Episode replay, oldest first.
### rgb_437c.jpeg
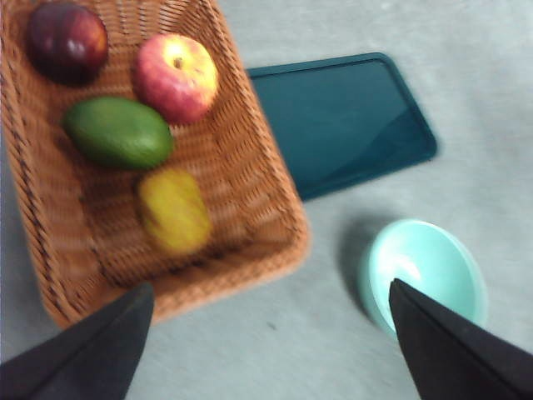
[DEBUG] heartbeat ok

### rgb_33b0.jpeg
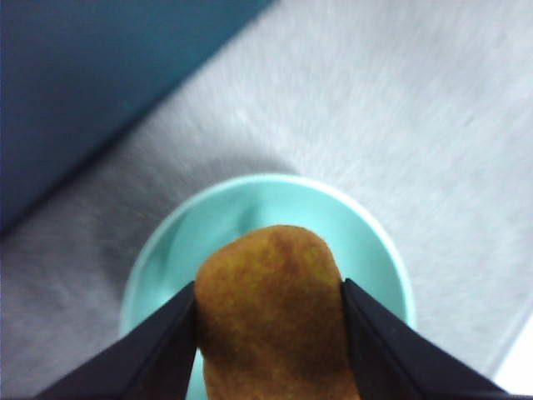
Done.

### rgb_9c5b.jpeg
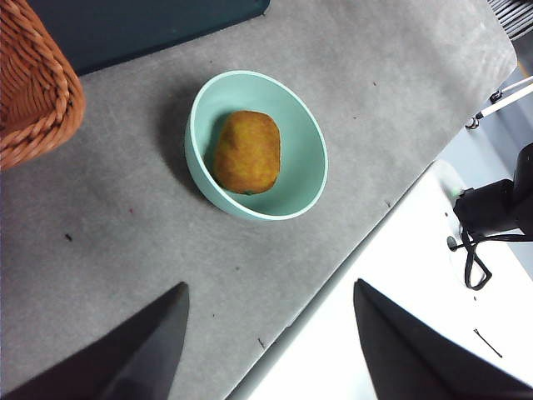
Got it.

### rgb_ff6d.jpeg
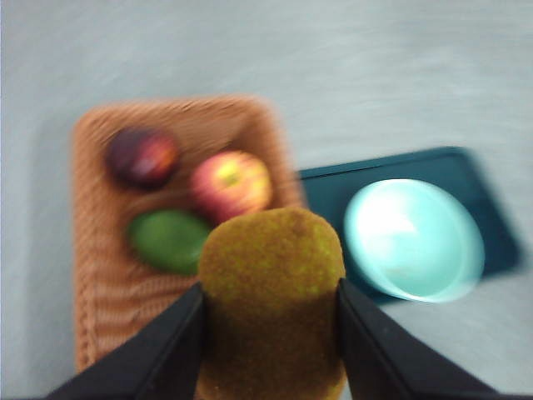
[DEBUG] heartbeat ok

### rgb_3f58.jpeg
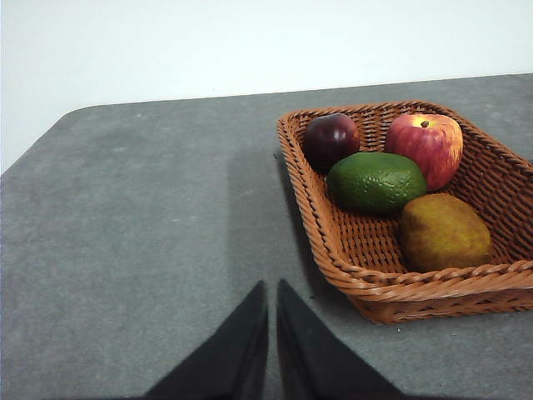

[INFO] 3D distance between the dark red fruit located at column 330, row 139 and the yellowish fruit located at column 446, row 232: 0.166 m
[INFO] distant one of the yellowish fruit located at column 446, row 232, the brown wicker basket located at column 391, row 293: the yellowish fruit
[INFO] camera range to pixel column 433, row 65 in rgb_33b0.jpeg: 0.262 m
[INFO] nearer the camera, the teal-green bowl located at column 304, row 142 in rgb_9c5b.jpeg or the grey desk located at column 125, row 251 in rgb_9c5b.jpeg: the grey desk
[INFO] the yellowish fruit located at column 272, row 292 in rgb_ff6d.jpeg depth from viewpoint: 0.103 m
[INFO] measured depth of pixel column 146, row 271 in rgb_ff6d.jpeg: 0.358 m
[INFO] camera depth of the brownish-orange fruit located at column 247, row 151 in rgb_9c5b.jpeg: 0.290 m
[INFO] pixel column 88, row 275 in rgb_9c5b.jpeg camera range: 0.246 m
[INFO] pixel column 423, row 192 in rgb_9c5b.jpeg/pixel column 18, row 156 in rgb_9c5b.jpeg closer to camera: pixel column 18, row 156 in rgb_9c5b.jpeg
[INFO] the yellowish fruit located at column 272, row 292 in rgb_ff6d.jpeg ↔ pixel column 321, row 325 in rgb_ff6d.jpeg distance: 0.017 m
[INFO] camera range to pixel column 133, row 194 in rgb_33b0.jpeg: 0.208 m
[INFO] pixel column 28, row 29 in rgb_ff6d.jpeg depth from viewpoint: 0.475 m
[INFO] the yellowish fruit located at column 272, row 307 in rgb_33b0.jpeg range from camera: 0.101 m
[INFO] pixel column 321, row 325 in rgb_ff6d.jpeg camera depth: 0.106 m
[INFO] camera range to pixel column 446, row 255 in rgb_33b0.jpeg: 0.239 m
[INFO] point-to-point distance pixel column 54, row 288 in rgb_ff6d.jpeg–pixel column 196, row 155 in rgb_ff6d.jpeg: 0.189 m
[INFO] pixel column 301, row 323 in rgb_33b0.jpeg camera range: 0.101 m
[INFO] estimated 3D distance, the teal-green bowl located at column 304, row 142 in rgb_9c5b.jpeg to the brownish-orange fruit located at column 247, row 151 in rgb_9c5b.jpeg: 0.066 m
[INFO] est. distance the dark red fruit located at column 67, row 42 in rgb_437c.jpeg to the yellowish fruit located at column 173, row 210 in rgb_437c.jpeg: 0.160 m
